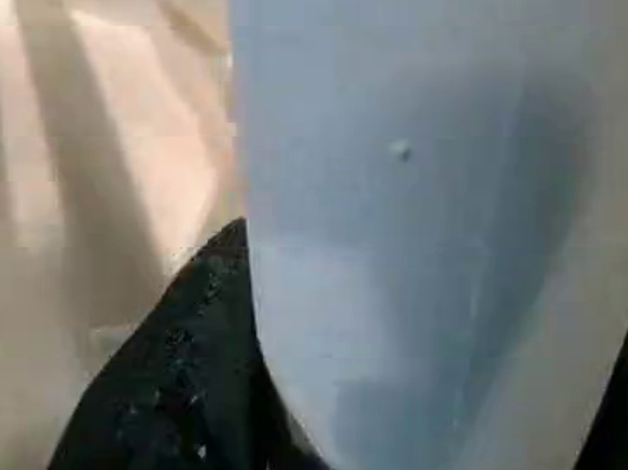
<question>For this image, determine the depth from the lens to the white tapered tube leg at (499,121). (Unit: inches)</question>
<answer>1.8 inches</answer>
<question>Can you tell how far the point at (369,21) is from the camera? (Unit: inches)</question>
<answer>1.8 inches</answer>
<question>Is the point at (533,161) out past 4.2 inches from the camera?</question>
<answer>nope</answer>
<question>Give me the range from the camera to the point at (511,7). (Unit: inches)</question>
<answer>1.7 inches</answer>
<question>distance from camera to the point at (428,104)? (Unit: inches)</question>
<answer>1.8 inches</answer>
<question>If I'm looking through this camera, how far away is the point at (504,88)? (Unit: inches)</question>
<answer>1.8 inches</answer>
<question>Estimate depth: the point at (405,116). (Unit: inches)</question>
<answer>1.9 inches</answer>
